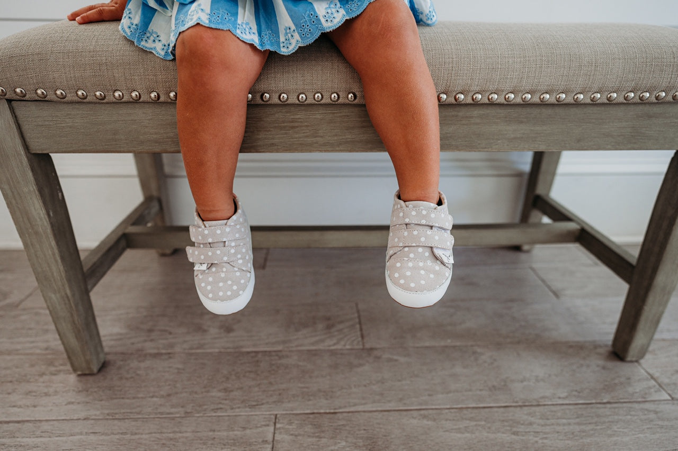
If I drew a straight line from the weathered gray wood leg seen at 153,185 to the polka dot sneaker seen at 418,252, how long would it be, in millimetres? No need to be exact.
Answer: 570
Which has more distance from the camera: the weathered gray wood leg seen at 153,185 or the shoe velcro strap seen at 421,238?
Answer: weathered gray wood leg
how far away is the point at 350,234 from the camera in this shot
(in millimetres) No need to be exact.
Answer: 742
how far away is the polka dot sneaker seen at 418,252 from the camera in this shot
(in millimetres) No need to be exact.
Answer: 528
